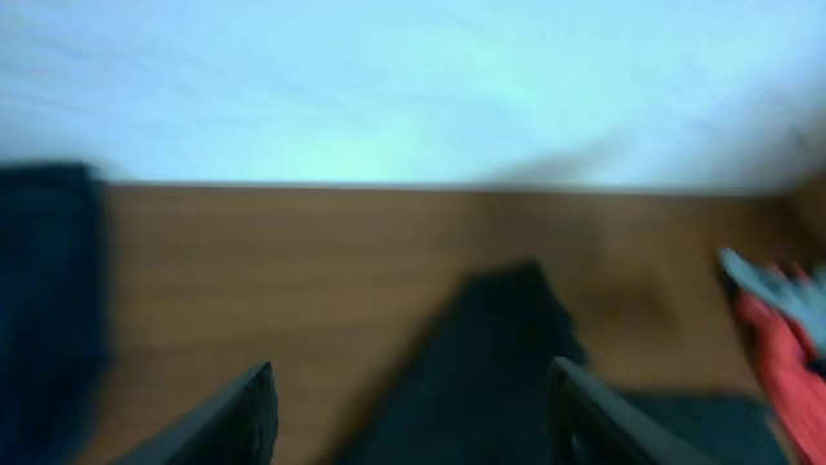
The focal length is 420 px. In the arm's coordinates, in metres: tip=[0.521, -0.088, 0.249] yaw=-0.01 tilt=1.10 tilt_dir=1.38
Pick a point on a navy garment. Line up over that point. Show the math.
Navy garment: at (53, 239)
Going straight down, the gripper lands: below the picture
Gap right in the picture ≈ -0.187 m
Gap up in the picture ≈ 0.132 m
Picture right, in the arm's axes = (cos(yaw), sin(yaw)) = (cos(-0.01), sin(-0.01)) = (1.000, -0.010)
Picture up, in the arm's axes = (-sin(yaw), cos(yaw)) = (0.010, 1.000)
Move = gap right × picture right + gap up × picture up = -0.187 × (1.000, -0.010) + 0.132 × (0.010, 1.000) = (-0.186, 0.134) m
Goal = tip + move = (0.521, -0.088) + (-0.186, 0.134) = (0.335, 0.046) m
Length of the move = √((-0.186)² + 0.134²) = 0.229 m
Lined up already (within 0.02 m)? 0.229 ≥ 0.02, so no
